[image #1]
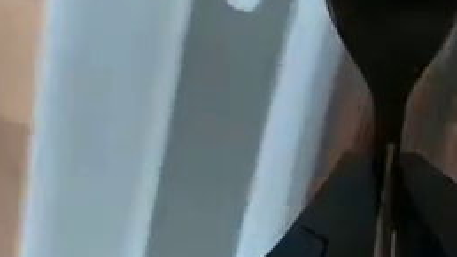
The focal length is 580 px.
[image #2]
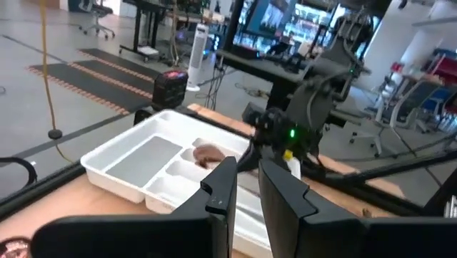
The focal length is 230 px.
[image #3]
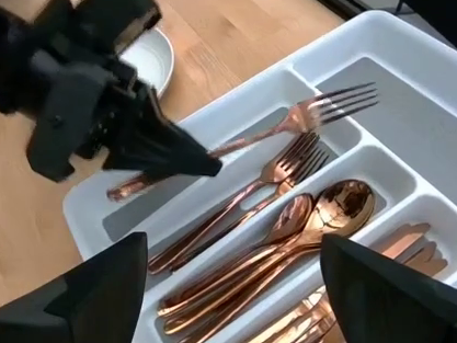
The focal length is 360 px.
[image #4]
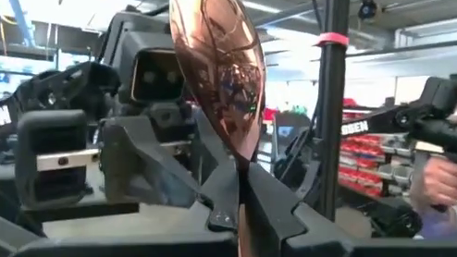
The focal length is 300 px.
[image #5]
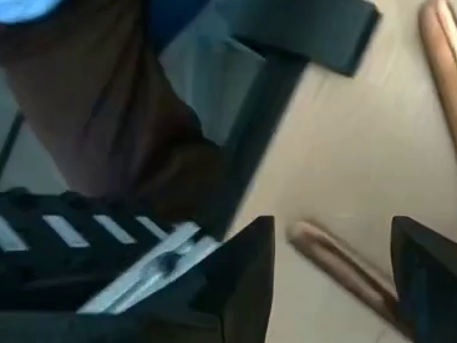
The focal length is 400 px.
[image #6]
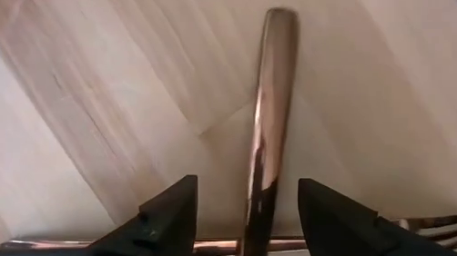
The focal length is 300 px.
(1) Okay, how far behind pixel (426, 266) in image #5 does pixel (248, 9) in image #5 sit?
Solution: ~8.6 centimetres
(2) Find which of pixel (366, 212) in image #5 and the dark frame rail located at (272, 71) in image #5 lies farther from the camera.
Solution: The dark frame rail located at (272, 71) in image #5
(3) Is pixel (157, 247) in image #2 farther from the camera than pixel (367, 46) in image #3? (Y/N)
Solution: N
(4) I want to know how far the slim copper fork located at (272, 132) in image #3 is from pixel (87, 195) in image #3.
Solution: ~18.4 centimetres
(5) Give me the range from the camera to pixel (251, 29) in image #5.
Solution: ~16.0 centimetres
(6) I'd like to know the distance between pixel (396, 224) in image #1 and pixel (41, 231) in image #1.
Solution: ~11.0 centimetres
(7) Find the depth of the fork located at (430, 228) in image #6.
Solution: ~13.4 centimetres
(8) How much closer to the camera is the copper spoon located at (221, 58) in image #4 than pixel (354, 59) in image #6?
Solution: 4.6 centimetres
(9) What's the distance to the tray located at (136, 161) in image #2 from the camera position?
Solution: ~49.8 centimetres
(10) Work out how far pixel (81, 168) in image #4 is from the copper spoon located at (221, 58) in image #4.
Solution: ~16.0 centimetres
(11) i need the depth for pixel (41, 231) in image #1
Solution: ~16.8 centimetres
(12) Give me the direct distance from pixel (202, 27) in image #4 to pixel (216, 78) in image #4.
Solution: ~1.7 centimetres
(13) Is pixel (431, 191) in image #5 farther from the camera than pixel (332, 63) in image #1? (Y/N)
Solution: N
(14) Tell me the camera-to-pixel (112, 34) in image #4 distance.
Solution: ~29.7 centimetres
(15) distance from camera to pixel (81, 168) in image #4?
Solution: ~20.7 centimetres
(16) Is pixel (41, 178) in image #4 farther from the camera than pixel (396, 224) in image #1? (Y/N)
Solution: Y
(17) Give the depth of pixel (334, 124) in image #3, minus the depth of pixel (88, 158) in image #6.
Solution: 22.5 centimetres
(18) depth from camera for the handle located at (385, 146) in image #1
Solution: ~10.3 centimetres
